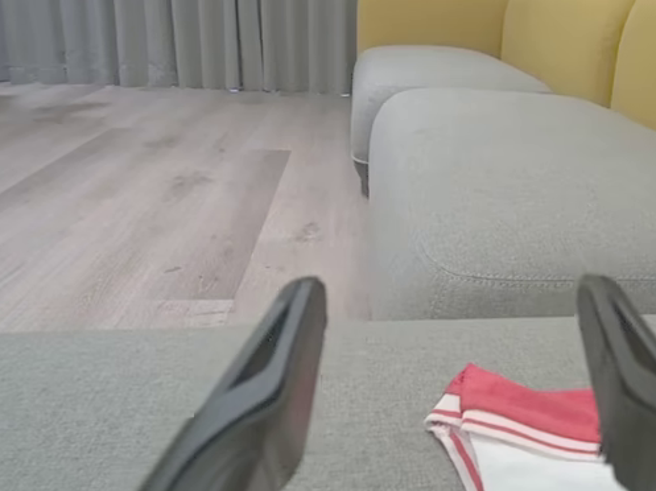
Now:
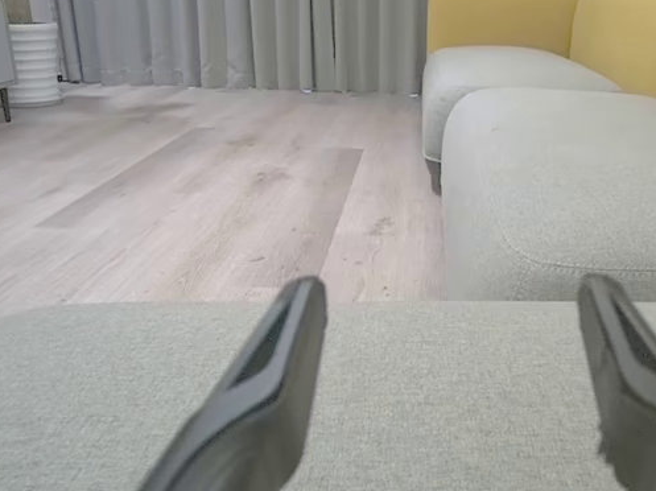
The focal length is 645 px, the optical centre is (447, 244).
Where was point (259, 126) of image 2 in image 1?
[181, 126]
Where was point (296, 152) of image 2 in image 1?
[219, 154]
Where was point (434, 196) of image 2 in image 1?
[363, 199]
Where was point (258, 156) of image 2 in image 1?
[178, 158]
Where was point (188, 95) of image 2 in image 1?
[105, 94]
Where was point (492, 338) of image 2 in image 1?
[393, 368]
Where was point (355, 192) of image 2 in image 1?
[281, 195]
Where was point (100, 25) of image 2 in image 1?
[9, 20]
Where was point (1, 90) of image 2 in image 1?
out of view
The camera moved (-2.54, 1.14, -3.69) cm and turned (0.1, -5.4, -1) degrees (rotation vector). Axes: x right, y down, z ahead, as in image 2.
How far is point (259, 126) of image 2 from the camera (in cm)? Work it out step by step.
Same point in image 1: (181, 126)
Lens distortion: small
Corrected for the turn = (181, 126) rotated by (-0.1, 5.4, 1) degrees = (252, 127)
Shift in x = 252 - 259 = -7 px, too small to triangulate
Depth: about 269.7 cm
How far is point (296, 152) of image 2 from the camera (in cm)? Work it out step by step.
Same point in image 1: (219, 154)
Lens distortion: small
Corrected for the turn = (219, 154) rotated by (-0.1, 5.4, 1) degrees = (287, 154)
Shift in x = 287 - 296 = -9 px, too small to triangulate
Depth: about 229.6 cm
